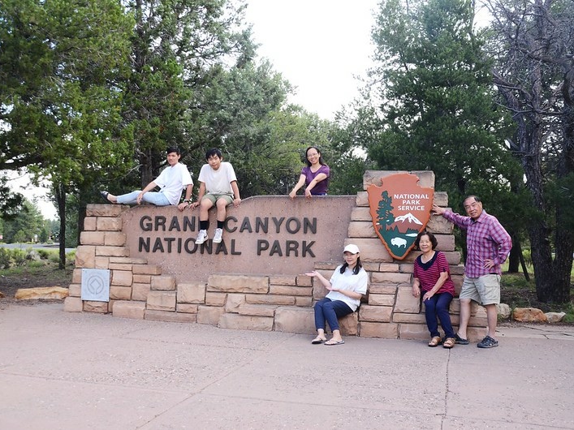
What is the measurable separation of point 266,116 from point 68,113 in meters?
9.46

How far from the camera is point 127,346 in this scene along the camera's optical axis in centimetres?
641

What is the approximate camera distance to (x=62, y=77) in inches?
489

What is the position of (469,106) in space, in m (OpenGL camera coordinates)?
(4.08, 2.42, -12.53)

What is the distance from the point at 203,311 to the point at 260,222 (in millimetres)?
1561

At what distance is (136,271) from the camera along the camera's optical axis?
8.69 m

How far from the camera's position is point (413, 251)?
753 centimetres

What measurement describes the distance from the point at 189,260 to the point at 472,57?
28.1ft

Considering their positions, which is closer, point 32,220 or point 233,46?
point 233,46

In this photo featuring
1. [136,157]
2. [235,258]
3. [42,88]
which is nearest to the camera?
[235,258]

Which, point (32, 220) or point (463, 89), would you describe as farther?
point (32, 220)

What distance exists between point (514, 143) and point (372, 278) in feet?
36.6

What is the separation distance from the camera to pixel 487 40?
14.8 metres

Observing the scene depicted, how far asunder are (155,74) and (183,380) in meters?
12.5

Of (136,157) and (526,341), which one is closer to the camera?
(526,341)

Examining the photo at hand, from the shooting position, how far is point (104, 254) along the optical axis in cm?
894

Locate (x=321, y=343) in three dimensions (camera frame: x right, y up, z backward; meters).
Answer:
(0.42, -1.53, -6.65)

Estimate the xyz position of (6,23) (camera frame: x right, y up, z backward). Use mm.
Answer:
(-5386, 3676, -10645)

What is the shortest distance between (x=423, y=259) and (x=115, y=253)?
4.84m

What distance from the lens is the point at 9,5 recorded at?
1027 centimetres

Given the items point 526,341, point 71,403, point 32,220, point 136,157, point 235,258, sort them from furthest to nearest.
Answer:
point 32,220, point 136,157, point 235,258, point 526,341, point 71,403

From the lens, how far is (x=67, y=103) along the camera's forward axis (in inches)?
465

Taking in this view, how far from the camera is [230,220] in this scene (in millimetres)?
8528
